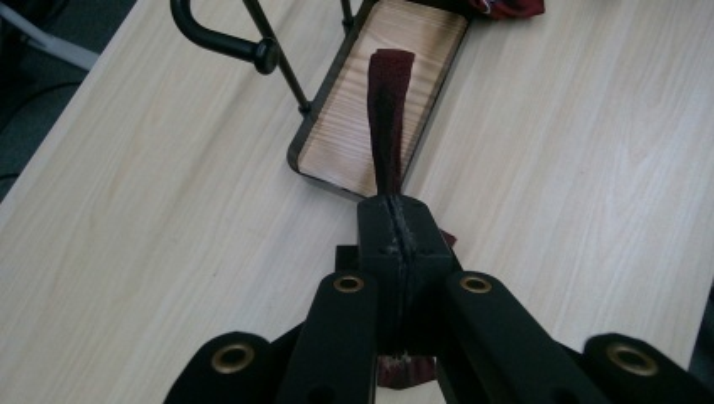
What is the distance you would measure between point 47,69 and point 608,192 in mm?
1766

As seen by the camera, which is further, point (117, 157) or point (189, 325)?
point (117, 157)

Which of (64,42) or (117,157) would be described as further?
(64,42)

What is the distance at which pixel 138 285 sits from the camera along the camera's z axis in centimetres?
32.4

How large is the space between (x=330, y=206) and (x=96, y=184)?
241 millimetres

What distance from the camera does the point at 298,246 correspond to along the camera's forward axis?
309mm

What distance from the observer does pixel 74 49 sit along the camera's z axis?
4.231 feet

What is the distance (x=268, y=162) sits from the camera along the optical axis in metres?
0.334

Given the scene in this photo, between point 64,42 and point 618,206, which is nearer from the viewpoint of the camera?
point 618,206

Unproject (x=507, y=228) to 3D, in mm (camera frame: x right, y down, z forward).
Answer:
(118, 20, 286)

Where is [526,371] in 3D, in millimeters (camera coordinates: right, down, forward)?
(24, 24, 52)

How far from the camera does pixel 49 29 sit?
53.65 inches

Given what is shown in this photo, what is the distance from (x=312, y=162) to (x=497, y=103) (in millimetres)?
167

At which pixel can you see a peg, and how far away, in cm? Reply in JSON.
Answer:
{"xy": [219, 41], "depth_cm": 13.9}

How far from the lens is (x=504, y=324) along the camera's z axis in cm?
6.3

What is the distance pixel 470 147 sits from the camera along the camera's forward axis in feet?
1.008

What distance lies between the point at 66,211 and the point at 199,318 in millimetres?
184

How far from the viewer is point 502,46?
327mm
